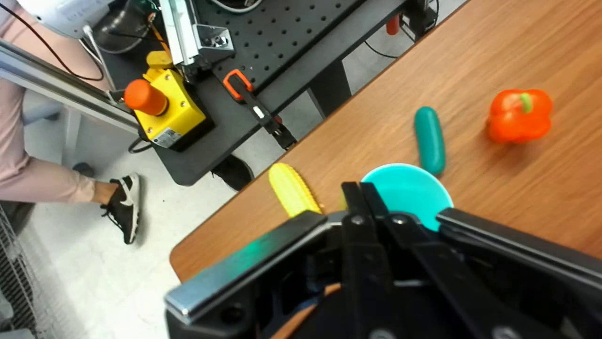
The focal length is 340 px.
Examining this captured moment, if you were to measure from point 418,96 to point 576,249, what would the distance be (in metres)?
0.208

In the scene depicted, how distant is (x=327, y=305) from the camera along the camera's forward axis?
0.087m

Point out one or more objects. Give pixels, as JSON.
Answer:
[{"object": "cup", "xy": [411, 193]}]

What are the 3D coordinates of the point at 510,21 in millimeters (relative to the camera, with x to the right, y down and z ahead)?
(224, -159, 369)

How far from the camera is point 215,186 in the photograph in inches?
48.85

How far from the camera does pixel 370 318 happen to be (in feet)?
0.232

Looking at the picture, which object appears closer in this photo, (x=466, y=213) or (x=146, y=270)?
(x=466, y=213)

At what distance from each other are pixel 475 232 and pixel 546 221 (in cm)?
27.6

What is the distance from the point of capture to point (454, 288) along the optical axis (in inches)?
3.27

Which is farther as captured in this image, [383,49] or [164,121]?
[383,49]

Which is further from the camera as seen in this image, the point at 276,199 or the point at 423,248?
the point at 276,199

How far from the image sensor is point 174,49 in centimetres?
47.0

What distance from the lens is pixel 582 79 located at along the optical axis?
34.2 centimetres

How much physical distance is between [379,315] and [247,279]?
3.7cm

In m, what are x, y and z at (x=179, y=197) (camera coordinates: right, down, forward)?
(-0.448, 0.098, 1.272)

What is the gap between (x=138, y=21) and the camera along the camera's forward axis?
1.730ft

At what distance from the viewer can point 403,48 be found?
110.5 centimetres

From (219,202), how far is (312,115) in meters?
0.449
